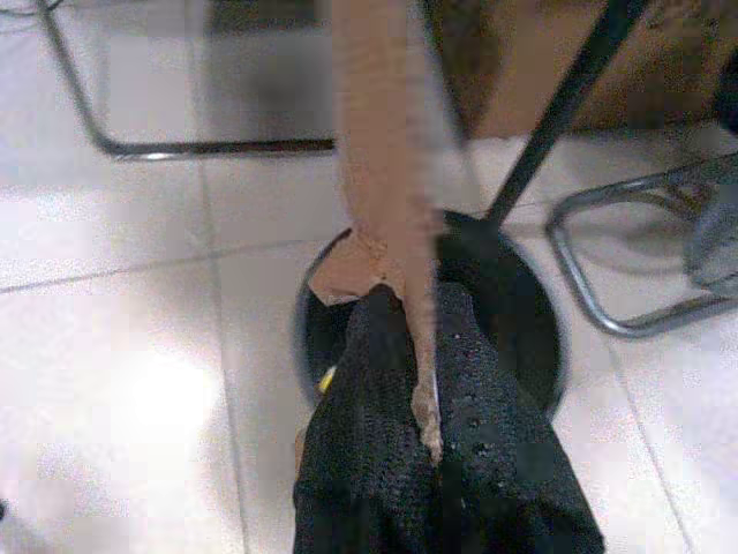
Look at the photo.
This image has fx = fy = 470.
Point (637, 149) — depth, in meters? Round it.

0.85 meters or so.

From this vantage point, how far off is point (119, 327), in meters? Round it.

Close to 0.66 meters.

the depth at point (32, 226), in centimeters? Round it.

Point (32, 226) sits about 70 centimeters away.

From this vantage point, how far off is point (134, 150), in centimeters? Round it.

I'd estimate 73 centimeters.

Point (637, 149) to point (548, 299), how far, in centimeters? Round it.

About 56 centimeters, straight-line.

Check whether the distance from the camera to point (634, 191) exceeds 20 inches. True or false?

True

